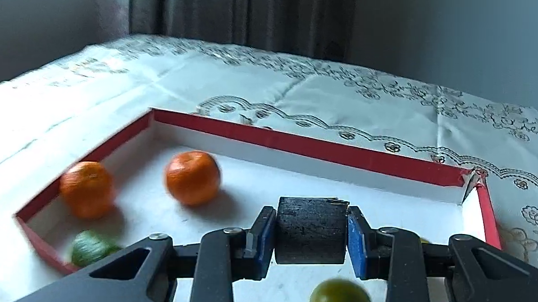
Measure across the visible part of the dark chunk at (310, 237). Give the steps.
True size ≈ 2.6 cm
Opposite edges: (310, 264), (312, 198)
Apparent size = √((312 - 310)² + (264 - 198)²) = 66 px
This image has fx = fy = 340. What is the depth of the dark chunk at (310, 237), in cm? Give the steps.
Distance = focal length · true size / apparent size = 340 · 2.6 / 66 = 13.4 cm
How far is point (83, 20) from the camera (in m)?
0.744
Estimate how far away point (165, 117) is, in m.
0.315
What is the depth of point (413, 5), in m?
1.094
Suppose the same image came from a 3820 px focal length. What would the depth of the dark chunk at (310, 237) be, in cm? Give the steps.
Distance = focal length · true size / apparent size = 3820 · 2.6 / 66 = 150.5 cm
